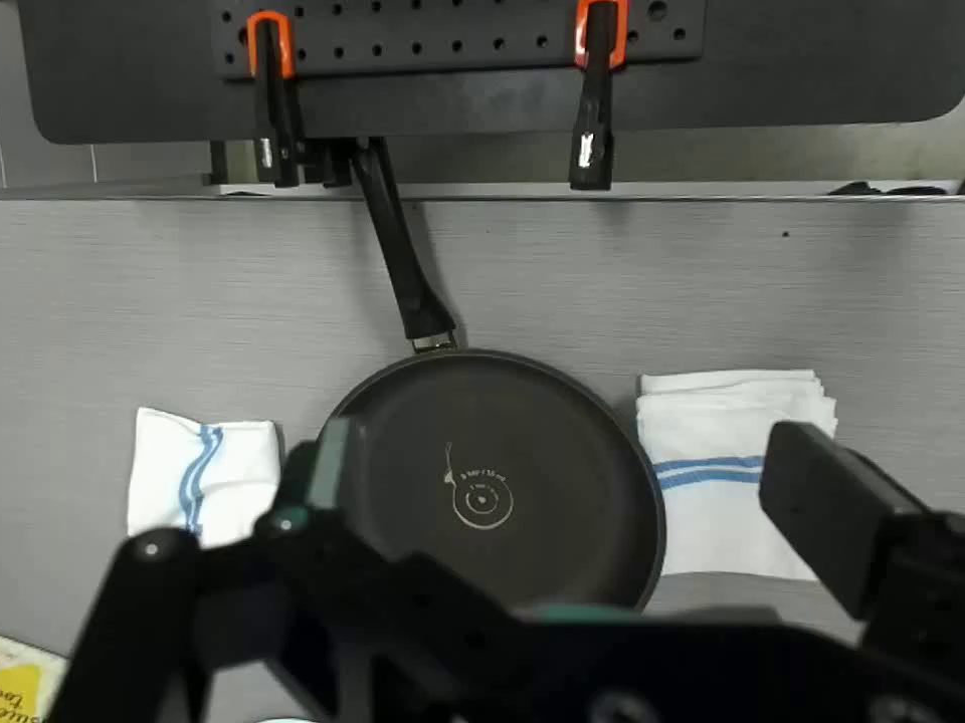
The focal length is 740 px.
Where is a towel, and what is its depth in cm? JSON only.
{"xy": [708, 410], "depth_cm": 61.0}
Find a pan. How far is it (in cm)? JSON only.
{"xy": [503, 485], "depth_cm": 68.0}
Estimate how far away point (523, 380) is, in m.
0.630
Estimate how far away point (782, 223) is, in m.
0.577
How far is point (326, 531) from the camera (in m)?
0.116
